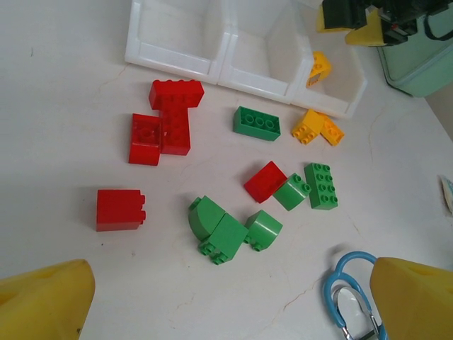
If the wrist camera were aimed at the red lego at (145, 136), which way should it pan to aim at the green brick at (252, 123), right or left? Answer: Right.
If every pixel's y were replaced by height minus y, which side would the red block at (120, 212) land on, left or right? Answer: Left.
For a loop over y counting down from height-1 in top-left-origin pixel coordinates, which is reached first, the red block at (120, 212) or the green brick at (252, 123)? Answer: The red block.
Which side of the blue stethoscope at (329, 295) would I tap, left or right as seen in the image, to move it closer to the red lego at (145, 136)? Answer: Right.
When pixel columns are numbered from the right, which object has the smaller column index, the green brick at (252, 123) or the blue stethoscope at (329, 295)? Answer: The blue stethoscope.
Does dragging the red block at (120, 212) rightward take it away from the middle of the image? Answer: No.
